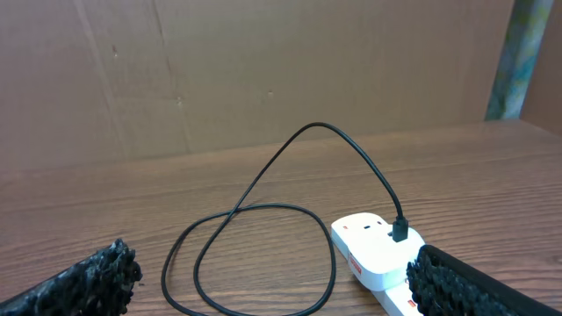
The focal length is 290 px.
Looking down the gripper's axis, the fingertips are behind the white adapter at (378, 255) by 5.3 inches.
